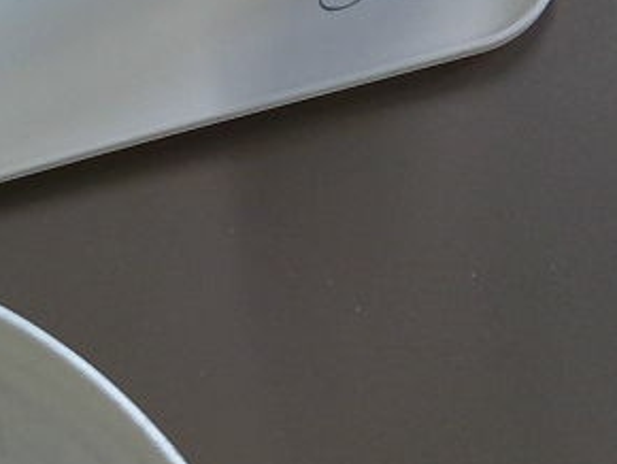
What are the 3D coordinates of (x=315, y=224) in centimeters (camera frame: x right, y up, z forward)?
(0.3, 0.3, 36.9)

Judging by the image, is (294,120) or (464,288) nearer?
(464,288)

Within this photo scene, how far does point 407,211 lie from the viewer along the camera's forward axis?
1.188 feet

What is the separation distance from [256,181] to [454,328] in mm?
94

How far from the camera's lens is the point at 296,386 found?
1.167 feet

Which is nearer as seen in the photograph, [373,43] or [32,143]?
[373,43]

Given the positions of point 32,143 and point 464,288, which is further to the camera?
point 32,143

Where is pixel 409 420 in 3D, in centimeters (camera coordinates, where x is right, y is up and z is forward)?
(3.5, -6.6, 34.3)

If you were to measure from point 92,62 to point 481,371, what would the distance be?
0.201 metres

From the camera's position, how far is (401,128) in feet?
1.215

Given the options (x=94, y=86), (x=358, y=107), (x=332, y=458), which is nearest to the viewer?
(x=332, y=458)

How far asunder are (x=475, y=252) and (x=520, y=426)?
6.3 centimetres

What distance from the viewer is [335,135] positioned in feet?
1.234

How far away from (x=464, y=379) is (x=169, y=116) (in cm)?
15.5

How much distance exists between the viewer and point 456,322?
1.142 ft

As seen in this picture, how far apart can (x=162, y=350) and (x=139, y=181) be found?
0.069 meters

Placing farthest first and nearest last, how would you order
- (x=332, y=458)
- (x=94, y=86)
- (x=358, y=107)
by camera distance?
(x=94, y=86) > (x=358, y=107) > (x=332, y=458)

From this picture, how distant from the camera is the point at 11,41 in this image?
0.420 metres

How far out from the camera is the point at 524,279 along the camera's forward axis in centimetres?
34.6

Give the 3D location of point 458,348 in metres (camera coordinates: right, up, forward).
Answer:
(0.052, -0.041, 0.345)

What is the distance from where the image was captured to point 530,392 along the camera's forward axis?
1.102 feet

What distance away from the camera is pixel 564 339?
0.338 meters

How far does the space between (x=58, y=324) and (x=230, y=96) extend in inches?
4.43
